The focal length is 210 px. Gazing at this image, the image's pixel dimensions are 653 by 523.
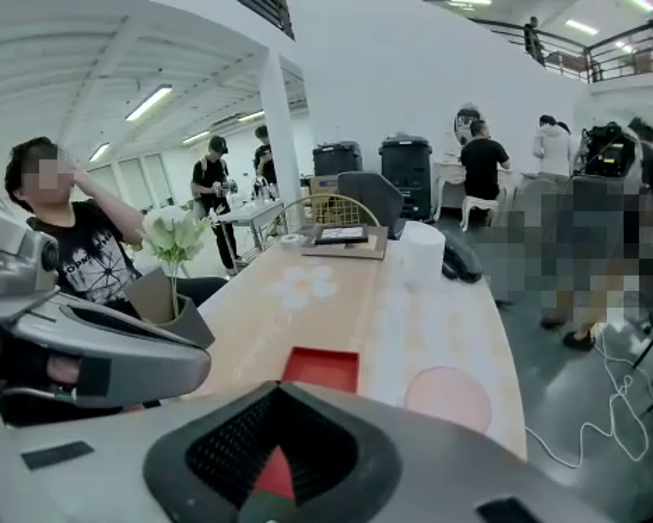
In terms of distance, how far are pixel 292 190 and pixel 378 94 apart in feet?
5.789

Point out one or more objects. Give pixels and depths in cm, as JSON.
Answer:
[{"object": "tray", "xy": [320, 369], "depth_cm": 28.2}, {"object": "cup", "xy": [422, 258], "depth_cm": 42.4}]

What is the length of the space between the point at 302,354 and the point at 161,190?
19.241 ft

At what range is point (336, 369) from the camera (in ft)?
0.924

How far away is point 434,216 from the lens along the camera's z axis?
2.765 m

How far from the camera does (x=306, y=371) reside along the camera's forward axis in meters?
0.281

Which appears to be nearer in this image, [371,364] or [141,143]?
[371,364]

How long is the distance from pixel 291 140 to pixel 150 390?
2.774 meters

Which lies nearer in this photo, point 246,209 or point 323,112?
point 246,209

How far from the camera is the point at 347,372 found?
0.277m

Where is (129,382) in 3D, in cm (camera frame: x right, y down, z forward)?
(-8.8, 5.6, 6.1)

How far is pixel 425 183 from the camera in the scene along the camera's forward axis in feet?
7.782

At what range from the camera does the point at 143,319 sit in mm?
257

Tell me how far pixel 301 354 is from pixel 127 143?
18.422 ft

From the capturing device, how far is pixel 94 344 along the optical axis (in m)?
0.050

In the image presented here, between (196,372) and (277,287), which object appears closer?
(196,372)

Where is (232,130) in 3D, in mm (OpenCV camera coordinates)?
(-2065, -3135, 4220)

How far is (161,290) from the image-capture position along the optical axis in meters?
0.294
